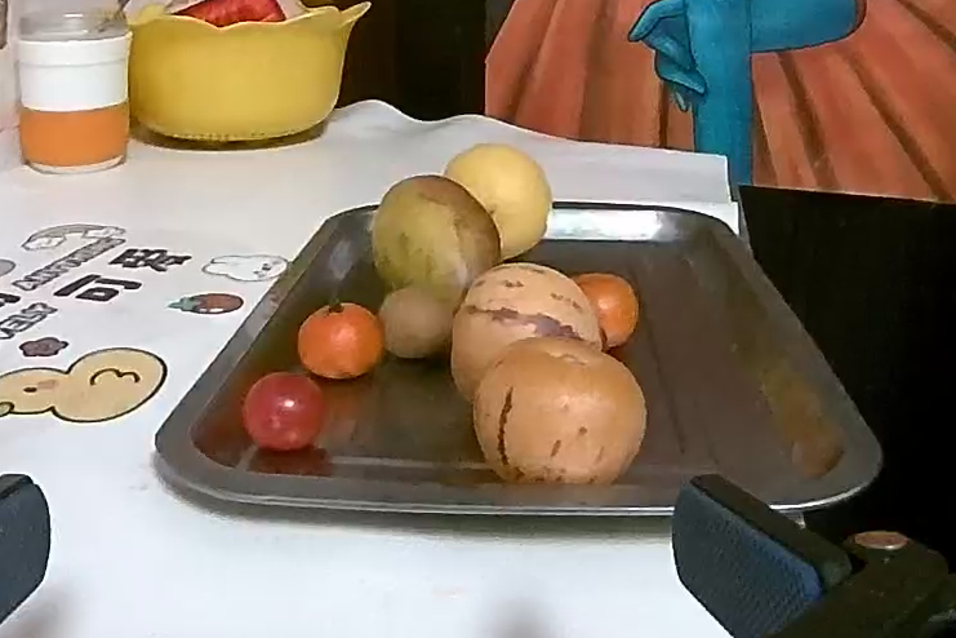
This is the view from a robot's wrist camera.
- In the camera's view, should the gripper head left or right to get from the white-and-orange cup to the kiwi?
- Right.
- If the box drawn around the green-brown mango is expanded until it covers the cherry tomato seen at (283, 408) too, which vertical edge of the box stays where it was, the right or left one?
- Right.
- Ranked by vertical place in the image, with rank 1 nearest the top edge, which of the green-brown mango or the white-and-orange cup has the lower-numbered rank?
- The white-and-orange cup.
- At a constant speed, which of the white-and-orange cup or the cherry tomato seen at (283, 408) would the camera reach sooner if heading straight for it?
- The cherry tomato.
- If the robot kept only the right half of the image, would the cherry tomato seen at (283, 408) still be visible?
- No.
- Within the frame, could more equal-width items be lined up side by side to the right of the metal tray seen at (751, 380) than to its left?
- No.
